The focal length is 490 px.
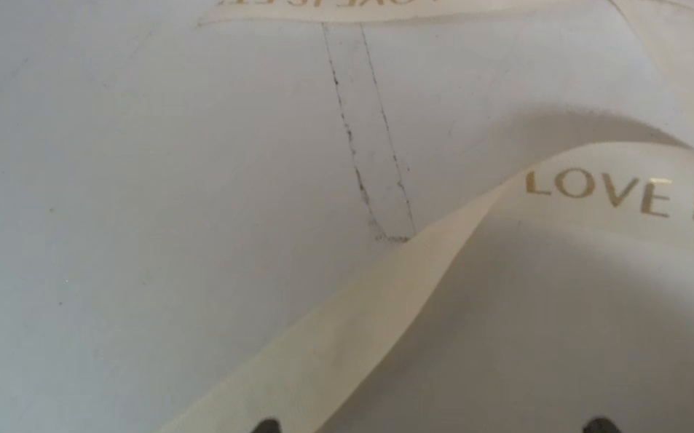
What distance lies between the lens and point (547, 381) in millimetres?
118

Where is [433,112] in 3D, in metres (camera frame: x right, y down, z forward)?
(0.026, -0.029, 0.140)

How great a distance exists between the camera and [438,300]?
128mm

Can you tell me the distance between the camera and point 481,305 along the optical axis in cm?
12.5

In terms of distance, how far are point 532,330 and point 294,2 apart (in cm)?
11.9

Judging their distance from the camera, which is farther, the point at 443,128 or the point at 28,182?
the point at 28,182

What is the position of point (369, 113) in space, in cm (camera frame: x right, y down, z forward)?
(0.8, -2.9, 14.4)

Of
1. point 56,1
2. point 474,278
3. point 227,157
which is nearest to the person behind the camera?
point 474,278

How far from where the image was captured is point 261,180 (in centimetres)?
14.5

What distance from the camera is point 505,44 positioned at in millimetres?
140

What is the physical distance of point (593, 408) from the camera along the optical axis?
0.11m

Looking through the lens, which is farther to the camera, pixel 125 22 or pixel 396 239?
pixel 125 22

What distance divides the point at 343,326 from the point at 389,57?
0.246 ft

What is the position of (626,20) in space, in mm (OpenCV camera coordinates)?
(86, -57, 134)

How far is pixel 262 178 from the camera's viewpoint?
0.15m

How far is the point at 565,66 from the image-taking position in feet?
0.44

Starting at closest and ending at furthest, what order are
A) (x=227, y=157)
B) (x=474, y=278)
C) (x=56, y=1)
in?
(x=474, y=278) < (x=227, y=157) < (x=56, y=1)

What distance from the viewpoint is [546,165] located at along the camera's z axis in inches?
5.08

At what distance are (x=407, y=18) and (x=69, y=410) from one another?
134mm

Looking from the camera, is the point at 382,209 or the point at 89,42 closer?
the point at 382,209

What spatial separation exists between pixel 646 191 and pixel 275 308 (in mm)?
104

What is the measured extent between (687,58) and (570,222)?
6.1cm

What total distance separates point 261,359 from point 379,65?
0.08 m
